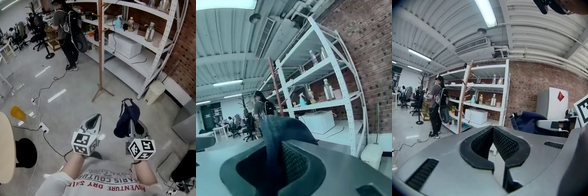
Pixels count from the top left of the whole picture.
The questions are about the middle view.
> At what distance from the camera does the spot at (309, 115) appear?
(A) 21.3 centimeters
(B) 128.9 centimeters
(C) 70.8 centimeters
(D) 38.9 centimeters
B
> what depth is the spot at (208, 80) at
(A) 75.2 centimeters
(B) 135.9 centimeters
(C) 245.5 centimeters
C
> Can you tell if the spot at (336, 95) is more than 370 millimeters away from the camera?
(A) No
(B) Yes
B
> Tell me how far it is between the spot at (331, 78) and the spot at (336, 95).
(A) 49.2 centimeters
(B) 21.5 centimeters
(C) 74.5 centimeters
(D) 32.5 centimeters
C
